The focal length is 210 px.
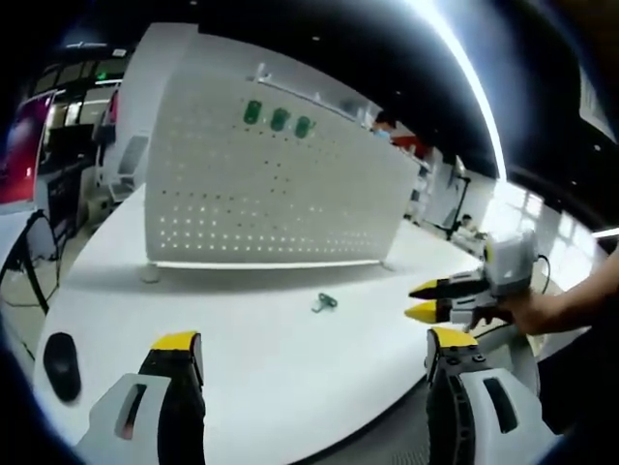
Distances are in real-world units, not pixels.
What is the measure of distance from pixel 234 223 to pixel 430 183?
4.388 metres

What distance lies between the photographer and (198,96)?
0.240 m

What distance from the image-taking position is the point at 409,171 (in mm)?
578

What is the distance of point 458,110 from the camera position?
7.745 feet

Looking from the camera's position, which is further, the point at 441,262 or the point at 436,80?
the point at 436,80

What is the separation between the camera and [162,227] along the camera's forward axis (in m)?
0.306

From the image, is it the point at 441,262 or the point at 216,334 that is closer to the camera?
the point at 216,334

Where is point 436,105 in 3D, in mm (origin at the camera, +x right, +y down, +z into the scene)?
(2129, -2267, 2507)

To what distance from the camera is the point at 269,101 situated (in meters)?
0.305

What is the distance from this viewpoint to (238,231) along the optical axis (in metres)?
0.392

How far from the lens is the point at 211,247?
37.6cm

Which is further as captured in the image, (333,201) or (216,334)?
(333,201)

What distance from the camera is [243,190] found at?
361 millimetres

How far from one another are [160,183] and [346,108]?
10.864ft

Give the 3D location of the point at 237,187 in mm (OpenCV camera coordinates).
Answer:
(-138, -92, 353)

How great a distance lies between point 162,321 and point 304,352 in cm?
22.2

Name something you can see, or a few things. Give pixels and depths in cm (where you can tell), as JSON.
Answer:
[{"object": "black mouse", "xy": [60, 363]}, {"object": "small metal hook", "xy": [325, 303], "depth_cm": 40.0}, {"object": "white table", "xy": [242, 339], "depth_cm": 26.2}, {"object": "upright white perforated mounting plate", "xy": [271, 184], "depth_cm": 38.4}]

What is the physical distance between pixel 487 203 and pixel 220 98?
215.82 inches
